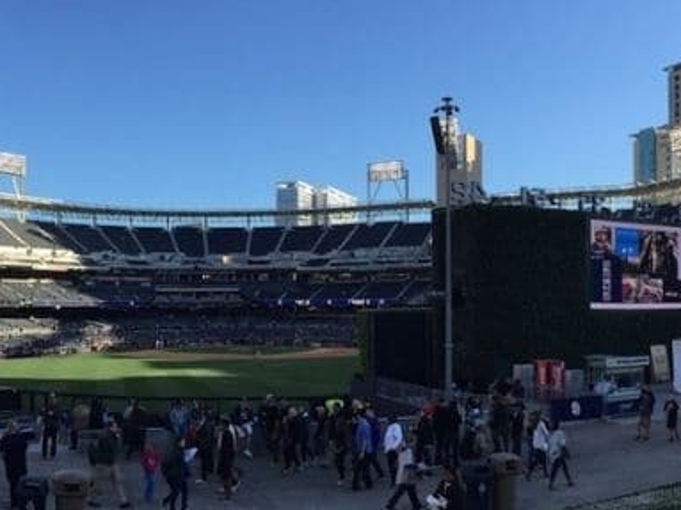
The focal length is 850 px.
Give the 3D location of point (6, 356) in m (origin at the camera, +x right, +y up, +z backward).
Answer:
(-24.22, -7.40, -64.71)

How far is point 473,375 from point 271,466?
45.7 ft

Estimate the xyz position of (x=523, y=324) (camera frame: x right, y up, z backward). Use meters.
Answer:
(7.02, -2.66, -32.25)

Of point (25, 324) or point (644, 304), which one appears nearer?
point (644, 304)

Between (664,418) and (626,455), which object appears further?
(664,418)

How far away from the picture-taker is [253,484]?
17151 mm

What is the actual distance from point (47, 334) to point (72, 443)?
56.2 metres

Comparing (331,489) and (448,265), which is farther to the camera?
(448,265)

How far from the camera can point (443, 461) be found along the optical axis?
18043 millimetres

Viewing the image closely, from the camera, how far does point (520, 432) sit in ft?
63.6

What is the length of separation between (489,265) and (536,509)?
17870 mm

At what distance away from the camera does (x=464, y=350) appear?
31412 mm

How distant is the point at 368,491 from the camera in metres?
16.4

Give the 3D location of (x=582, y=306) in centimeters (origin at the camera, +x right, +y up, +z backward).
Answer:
(973, -208, -3370)

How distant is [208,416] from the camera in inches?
740

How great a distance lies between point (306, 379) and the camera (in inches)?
1687

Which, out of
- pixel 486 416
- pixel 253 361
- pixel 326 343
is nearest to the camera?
pixel 486 416

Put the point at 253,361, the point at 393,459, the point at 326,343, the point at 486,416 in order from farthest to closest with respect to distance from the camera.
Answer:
the point at 326,343, the point at 253,361, the point at 486,416, the point at 393,459

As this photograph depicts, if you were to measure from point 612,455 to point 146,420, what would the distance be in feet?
35.0

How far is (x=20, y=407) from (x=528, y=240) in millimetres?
18648

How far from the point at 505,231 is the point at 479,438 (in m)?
16.3

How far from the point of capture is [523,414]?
19.8 metres

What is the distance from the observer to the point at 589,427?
2396 cm
